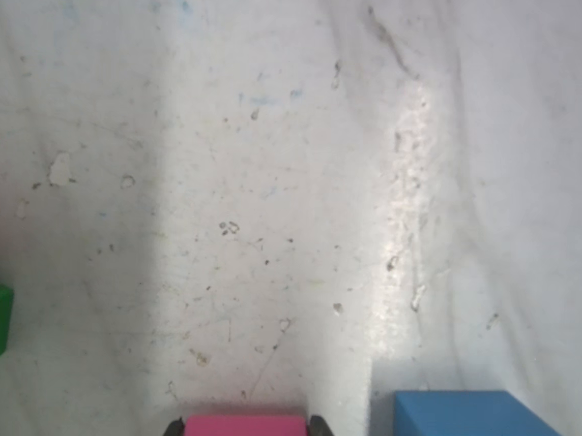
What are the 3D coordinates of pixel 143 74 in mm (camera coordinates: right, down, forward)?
(-36, -33, 81)

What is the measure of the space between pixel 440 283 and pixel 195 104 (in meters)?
0.075

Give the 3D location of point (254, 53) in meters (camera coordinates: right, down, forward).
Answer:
(-0.009, -0.037, 0.084)

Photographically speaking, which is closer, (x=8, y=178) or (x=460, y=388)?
(x=8, y=178)

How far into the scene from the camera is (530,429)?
0.084 meters

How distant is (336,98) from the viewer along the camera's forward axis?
0.087 m

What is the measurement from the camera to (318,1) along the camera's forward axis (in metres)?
0.085

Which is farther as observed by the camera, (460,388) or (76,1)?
(460,388)

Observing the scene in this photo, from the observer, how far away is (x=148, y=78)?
8.1 centimetres

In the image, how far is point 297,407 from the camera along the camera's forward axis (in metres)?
0.093

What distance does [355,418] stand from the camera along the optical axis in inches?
3.76

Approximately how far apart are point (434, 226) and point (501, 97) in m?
0.031

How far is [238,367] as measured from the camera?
0.296ft

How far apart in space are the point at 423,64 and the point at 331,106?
22mm

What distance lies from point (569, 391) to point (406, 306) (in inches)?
1.93

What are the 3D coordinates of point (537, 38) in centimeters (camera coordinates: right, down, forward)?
(5.5, -3.8, 9.2)

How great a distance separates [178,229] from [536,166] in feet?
0.289

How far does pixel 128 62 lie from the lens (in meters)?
0.080

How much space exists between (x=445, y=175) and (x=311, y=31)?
0.046 metres

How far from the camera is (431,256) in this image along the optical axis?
9.4cm
